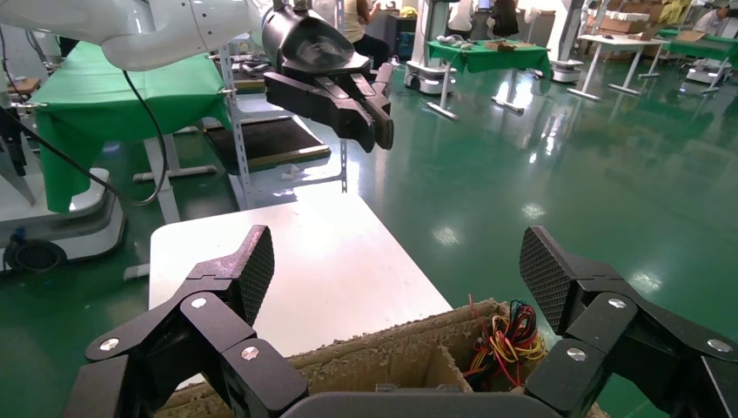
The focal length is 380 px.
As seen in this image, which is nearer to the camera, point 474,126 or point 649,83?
point 474,126

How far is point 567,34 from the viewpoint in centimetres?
512.6

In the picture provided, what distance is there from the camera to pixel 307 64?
13.20 inches

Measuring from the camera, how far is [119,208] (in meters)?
1.956

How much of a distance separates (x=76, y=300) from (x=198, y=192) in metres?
0.878

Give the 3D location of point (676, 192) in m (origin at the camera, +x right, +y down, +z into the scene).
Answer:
(2.174, -0.149, 2.683)

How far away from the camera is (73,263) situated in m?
1.822

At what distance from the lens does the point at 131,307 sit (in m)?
1.598

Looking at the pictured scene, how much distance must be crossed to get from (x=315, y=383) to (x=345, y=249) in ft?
1.936

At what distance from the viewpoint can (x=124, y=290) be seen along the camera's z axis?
1.681m

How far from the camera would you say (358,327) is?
76.0 centimetres

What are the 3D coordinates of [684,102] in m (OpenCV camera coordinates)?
(3.750, -1.337, 4.512)

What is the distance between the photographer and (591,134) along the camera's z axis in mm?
3567

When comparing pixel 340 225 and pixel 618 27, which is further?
pixel 618 27

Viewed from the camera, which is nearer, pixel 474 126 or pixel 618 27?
pixel 474 126

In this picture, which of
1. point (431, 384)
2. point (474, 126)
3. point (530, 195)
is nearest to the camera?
point (431, 384)

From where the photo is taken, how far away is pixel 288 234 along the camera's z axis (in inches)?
40.11

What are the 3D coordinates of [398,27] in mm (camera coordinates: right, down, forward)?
(339, -2417, 4909)

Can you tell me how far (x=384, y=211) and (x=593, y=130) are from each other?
8.377 feet

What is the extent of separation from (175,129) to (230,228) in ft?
1.902

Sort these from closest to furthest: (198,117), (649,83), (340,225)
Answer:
1. (340,225)
2. (198,117)
3. (649,83)

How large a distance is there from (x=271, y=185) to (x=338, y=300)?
105.9cm

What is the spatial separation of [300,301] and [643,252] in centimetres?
213.3
